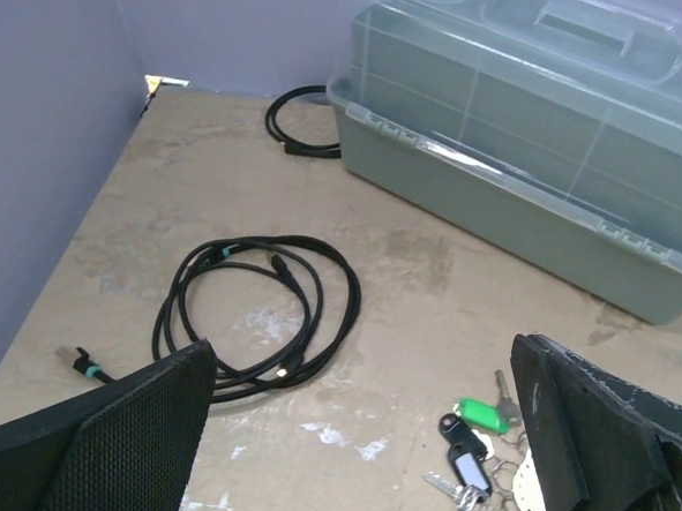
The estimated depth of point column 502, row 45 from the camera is 0.39 meters.
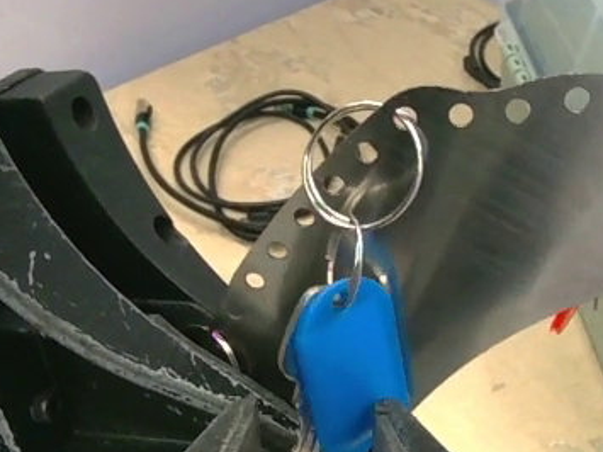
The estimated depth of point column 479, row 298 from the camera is 0.14 meters.
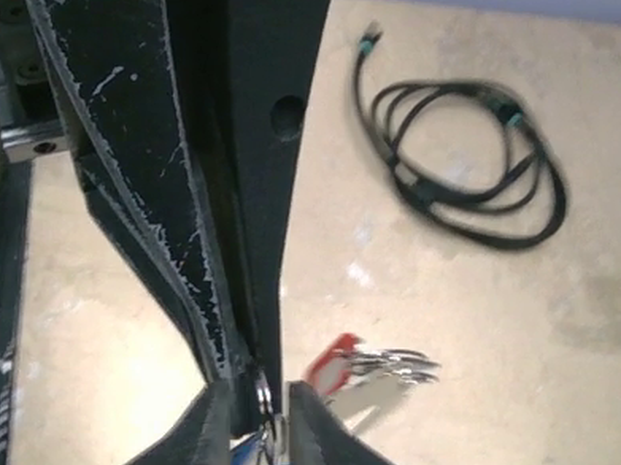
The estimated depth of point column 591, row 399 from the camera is 0.54 meters.
